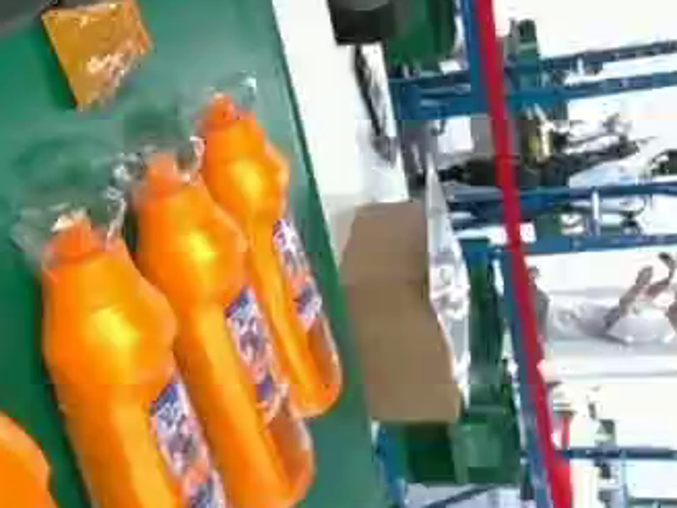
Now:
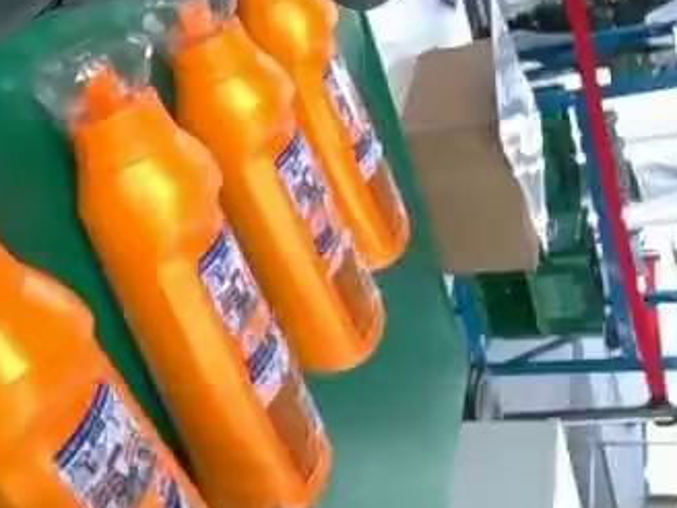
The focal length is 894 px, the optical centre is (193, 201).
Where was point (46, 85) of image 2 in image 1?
[24, 231]
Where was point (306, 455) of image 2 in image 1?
out of view
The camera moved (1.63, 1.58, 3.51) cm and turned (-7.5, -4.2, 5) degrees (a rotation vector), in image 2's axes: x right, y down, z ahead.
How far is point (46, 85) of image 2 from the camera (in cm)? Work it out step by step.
Match in image 1: (24, 231)
Lens distortion: small
Corrected for the turn = (24, 231) rotated by (7.5, 4.2, -5) degrees = (89, 126)
Shift in x = 89 − 46 = 43 px
Pixels from centre = 89 − 193 = -104 px
Depth = (focal length × move right − pixels from centre × move ahead) / shift = (894 × 1.63 − (-104) × 3.51) / 43 = (1457.22 − (-365.04)) / 43 = 1822.26 / 43 = 42.4 cm
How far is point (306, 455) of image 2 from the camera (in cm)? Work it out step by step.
Match in image 1: out of view, so can't triangulate
Depth by eye ≈ 48.1 cm
